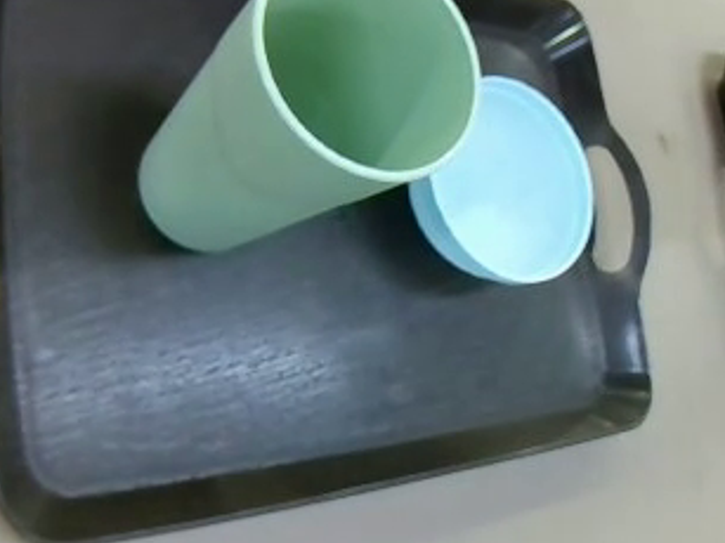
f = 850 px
**Question:** Find the depth of pixel (x=688, y=324).
(a) 58.6 centimeters
(b) 30.6 centimeters
(c) 15.9 centimeters
(d) 112.3 centimeters
**Answer:** a

**Question:** If you stretched a string from pixel (x=723, y=312) straight to pixel (x=577, y=282), how long would it be?
(a) 16.7 centimeters
(b) 8.9 centimeters
**Answer:** a

**Question:** Is pixel (x=723, y=312) at less than 20 centimeters from the camera?
(a) No
(b) Yes
**Answer:** a

**Question:** depth from camera for pixel (x=29, y=518)
(a) 32.4 centimeters
(b) 57.7 centimeters
(c) 18.2 centimeters
**Answer:** a

**Question:** Compute the depth of pixel (x=577, y=282) in camera coordinates.
(a) 37.2 centimeters
(b) 52.4 centimeters
**Answer:** b

**Question:** camera to pixel (x=55, y=206) distance pls
(a) 36.5 centimeters
(b) 60.5 centimeters
(c) 22.0 centimeters
(d) 100.4 centimeters
**Answer:** a

**Question:** How far does the camera sit from pixel (x=216, y=400)?
(a) 27.4 centimeters
(b) 79.1 centimeters
(c) 55.5 centimeters
(d) 39.0 centimeters
**Answer:** d

